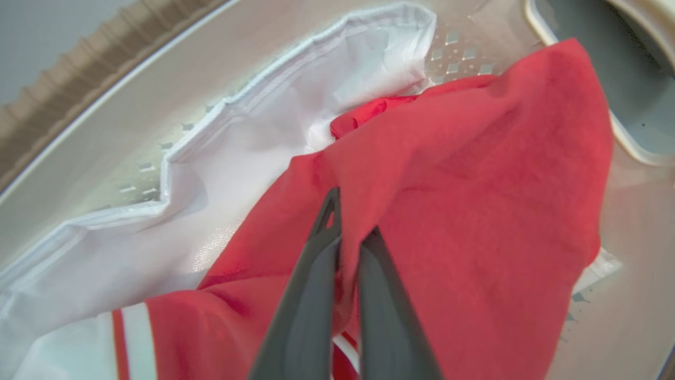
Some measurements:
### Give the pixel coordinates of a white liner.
(237, 159)

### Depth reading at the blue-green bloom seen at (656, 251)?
Not in this picture

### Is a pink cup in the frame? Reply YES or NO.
NO

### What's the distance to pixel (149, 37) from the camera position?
Roughly 8 cm

